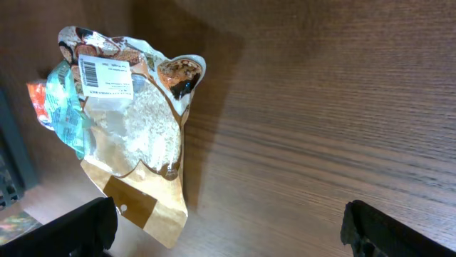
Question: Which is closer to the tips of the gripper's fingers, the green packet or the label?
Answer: The label.

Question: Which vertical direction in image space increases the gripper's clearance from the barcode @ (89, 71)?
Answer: Down.

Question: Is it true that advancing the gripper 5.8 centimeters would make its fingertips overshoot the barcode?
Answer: Nope.

